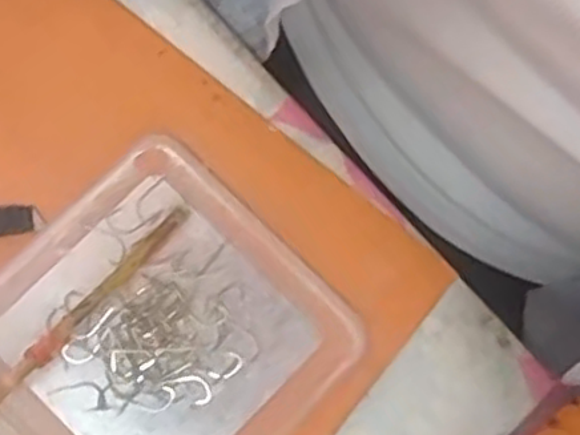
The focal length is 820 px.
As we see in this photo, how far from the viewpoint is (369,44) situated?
0.322m

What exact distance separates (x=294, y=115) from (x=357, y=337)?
0.085 meters

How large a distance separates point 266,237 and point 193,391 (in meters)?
0.061

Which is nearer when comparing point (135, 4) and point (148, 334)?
point (148, 334)

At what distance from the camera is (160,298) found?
28.0 centimetres

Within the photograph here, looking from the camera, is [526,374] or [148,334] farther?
[526,374]

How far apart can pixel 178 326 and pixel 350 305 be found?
0.062 metres

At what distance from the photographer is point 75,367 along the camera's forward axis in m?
0.270

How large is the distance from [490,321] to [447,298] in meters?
0.019

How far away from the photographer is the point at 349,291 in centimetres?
29.8

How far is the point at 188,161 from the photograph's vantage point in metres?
0.293

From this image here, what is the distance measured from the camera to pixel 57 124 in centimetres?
28.9

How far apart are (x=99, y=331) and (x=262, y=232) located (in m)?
0.068

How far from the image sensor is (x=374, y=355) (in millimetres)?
295

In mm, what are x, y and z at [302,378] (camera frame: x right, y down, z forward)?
(4, 56, 288)

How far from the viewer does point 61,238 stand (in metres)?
0.278

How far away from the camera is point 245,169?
0.977ft

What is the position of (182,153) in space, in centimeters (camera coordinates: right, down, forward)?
(-3.9, -2.3, 29.4)

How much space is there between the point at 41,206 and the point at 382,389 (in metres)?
0.137

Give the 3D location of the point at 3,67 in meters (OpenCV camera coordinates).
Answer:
(-0.104, -0.055, 0.289)
